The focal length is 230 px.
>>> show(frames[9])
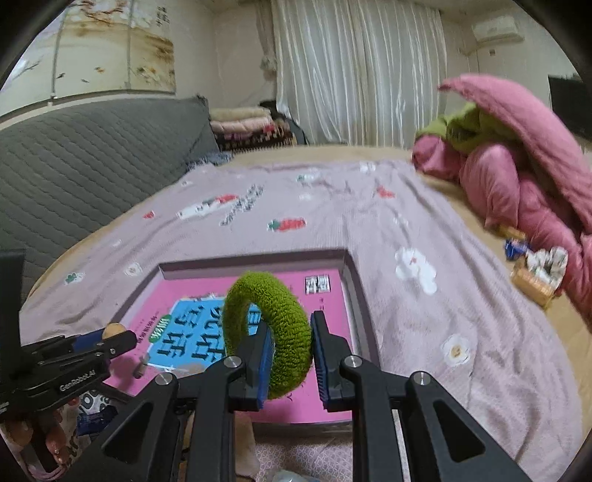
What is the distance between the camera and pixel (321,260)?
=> Close to 12.2 inches.
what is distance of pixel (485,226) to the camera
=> 14.5 inches or so.
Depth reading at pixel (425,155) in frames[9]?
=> Estimated at 28.3 inches.
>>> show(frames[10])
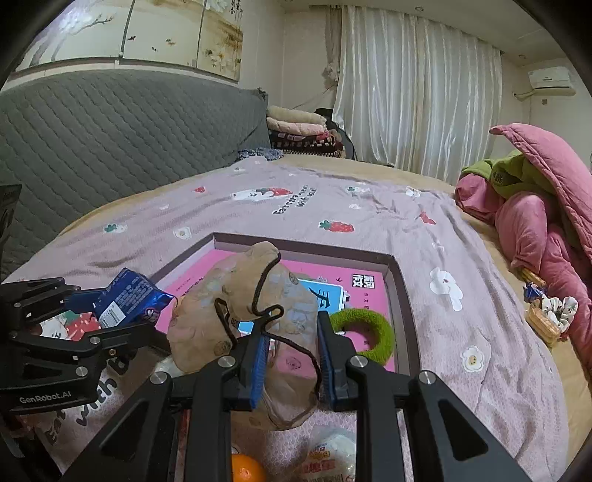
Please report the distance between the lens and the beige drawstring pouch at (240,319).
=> Its depth is about 3.7 inches.
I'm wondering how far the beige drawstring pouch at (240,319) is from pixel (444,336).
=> Estimated: 9.5 inches.
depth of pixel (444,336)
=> I'd estimate 8.4 inches.
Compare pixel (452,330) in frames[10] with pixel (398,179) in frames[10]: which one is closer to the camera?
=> Pixel (452,330) in frames[10] is the nearer one.
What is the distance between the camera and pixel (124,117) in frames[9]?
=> Roughly 27.7 inches from the viewpoint.
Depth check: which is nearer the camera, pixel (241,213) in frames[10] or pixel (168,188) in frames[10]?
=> pixel (241,213) in frames[10]
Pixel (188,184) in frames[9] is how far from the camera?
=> It's 32.1 inches away.
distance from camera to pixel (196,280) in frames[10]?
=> 11.8 inches, roughly.
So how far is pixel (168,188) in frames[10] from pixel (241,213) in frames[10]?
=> My estimate is 18.0 inches.
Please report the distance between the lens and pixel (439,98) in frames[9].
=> About 72.9 inches.
